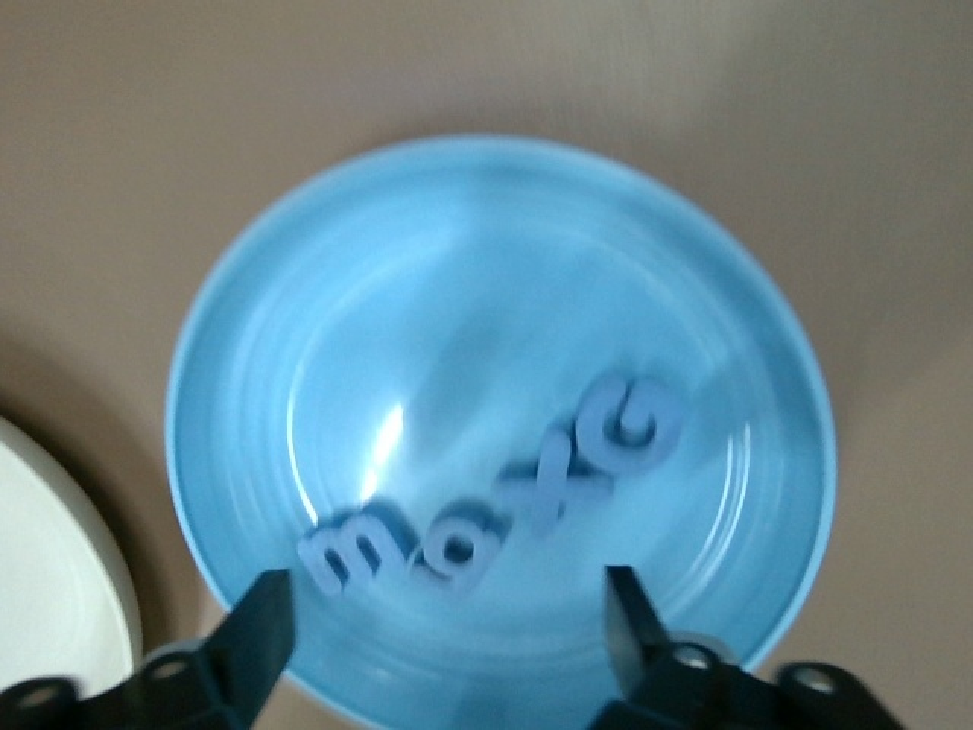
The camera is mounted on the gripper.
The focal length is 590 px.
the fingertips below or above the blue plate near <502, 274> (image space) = Below
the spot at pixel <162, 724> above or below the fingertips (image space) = Below
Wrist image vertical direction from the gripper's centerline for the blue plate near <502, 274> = Up
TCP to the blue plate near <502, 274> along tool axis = 2.3cm
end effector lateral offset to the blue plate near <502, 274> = Right: 1.5cm
